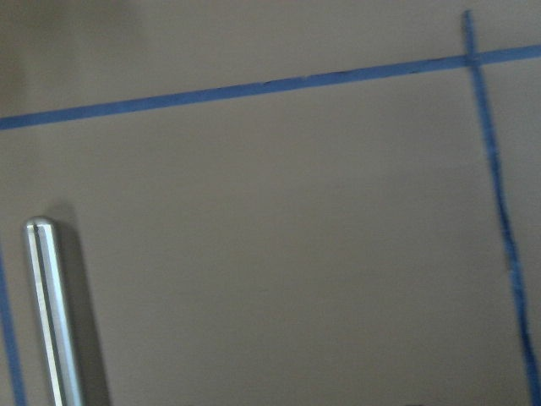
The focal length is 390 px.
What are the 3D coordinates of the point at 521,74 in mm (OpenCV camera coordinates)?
(194, -102, 303)

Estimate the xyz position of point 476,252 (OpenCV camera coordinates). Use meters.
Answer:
(0.158, 0.036, 0.301)

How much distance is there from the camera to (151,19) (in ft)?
1.015

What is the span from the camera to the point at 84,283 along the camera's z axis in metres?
0.307

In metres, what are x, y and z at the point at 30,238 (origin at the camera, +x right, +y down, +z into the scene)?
(-0.181, 0.025, 0.296)

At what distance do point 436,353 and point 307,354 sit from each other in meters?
0.099

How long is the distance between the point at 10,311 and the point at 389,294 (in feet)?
0.969

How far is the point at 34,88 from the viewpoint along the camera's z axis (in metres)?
0.310

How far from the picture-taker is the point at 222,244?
1.002 feet

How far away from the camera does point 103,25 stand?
31.0cm

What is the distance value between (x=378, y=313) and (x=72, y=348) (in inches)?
9.21

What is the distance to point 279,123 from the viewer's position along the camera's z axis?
306 mm

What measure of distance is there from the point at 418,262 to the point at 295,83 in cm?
16.8

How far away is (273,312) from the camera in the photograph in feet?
0.997

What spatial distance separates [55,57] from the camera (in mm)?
310

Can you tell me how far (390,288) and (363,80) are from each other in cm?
16.2

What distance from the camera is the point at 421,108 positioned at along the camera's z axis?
30.4 centimetres

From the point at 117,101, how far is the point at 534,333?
370 millimetres
